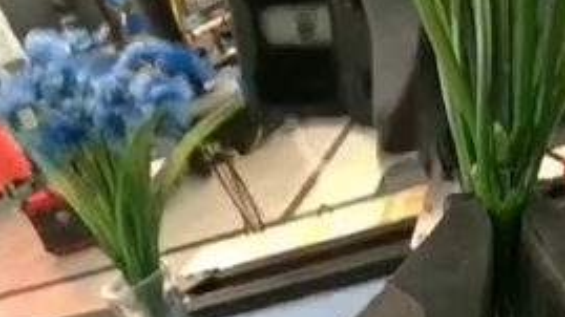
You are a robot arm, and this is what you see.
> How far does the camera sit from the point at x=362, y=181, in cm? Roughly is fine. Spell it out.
three hundred twenty-nine centimetres
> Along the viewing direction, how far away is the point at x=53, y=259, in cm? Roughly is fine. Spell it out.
four hundred twenty-two centimetres
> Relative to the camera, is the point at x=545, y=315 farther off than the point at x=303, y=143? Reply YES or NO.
NO
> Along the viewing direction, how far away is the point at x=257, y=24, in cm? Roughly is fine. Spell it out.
twenty centimetres
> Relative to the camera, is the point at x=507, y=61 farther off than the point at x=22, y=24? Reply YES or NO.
NO
